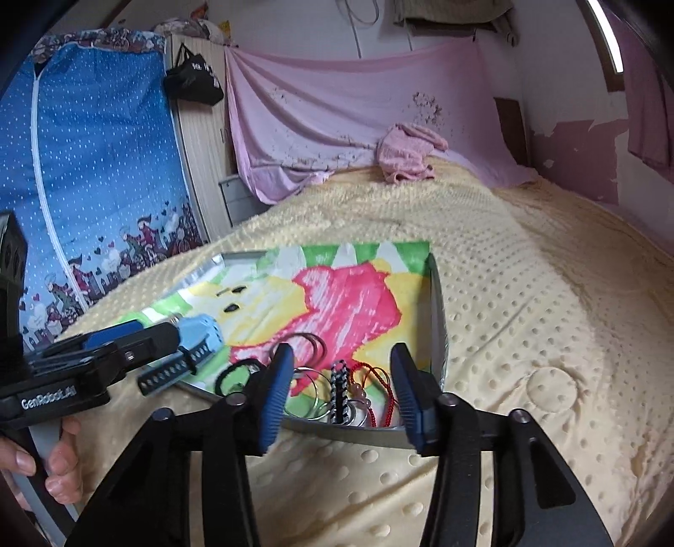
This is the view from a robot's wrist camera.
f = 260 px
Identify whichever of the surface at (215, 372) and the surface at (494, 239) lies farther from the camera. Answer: The surface at (494, 239).
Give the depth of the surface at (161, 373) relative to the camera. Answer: 15.7cm.
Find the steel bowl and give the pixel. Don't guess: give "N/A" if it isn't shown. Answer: N/A
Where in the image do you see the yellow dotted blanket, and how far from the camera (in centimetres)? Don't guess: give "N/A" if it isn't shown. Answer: (526, 319), 21.6cm
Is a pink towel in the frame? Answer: Yes.
